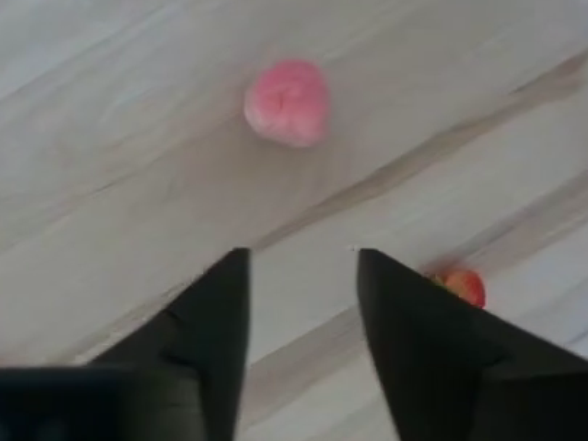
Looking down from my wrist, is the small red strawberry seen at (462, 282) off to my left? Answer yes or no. no
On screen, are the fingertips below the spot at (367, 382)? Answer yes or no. no
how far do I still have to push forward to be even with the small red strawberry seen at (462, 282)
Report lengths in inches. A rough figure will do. 3 in
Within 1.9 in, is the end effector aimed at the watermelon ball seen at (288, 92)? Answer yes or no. yes
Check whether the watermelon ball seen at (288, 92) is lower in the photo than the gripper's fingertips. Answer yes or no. no
